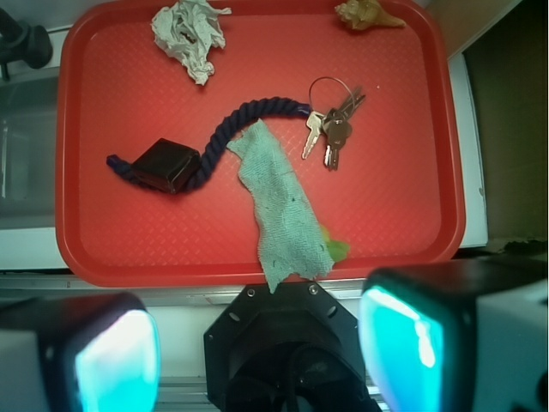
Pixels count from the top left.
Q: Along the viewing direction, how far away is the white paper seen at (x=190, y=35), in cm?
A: about 28.6 cm
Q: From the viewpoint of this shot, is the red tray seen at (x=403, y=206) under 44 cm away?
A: yes
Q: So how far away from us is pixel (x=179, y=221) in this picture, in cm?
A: about 28.2 cm
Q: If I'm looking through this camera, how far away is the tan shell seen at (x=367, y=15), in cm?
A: about 27.9 cm
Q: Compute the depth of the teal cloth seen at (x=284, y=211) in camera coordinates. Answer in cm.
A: about 24.8 cm
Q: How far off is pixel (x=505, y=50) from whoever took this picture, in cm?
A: about 24.9 cm
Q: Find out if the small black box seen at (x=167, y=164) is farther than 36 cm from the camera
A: no
